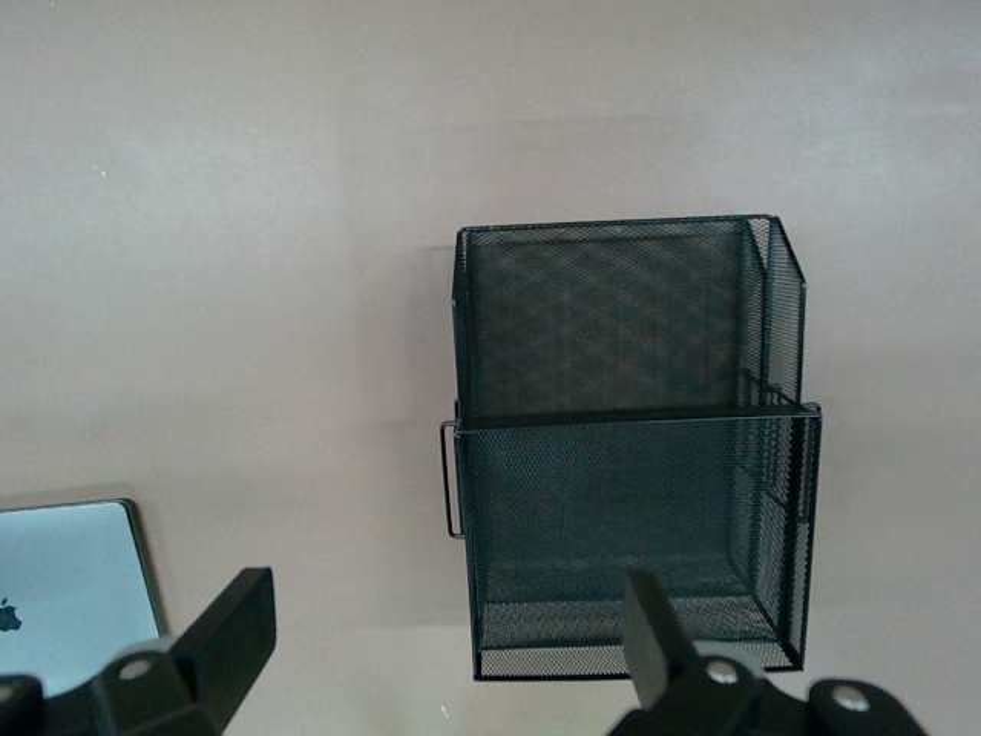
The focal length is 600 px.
Question: From the wrist cam's point of view, where is the basket at (x=685, y=322) relative to the gripper's aim, horizontally and vertically?
Answer: right: 187 millimeters, then up: 59 millimeters

Question: How much more forward travel do the fingers need to be level with the basket at (x=685, y=322)?
Answer: 377 millimeters

